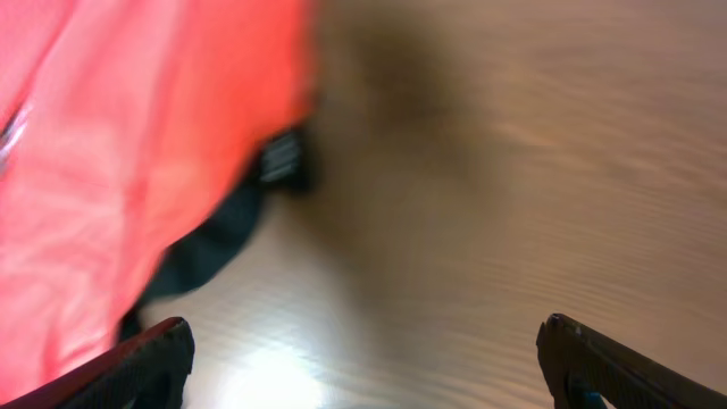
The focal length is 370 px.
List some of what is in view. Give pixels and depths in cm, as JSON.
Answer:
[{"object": "shirt", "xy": [114, 170], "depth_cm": 20.7}]

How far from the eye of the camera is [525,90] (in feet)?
0.866

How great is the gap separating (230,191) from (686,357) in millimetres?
328

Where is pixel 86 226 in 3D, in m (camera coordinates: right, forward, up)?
(-0.154, 0.201, -0.012)

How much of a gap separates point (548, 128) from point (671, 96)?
0.106 metres

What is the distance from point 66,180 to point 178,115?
0.070m

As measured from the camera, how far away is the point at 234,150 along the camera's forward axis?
212 millimetres

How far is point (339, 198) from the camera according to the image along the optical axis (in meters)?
0.243

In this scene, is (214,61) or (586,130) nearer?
(214,61)

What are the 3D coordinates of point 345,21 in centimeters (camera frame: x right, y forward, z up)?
(-1.4, 25.5, 12.8)

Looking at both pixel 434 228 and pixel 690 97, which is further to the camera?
pixel 690 97

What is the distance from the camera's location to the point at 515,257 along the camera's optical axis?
0.251 metres

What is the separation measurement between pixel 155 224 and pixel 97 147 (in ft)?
0.183

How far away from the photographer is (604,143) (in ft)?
0.874

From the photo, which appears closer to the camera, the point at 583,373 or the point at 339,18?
the point at 583,373

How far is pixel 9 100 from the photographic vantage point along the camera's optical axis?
0.675ft

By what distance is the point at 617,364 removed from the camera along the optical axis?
7.0 cm

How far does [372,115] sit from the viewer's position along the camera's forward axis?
25.0cm
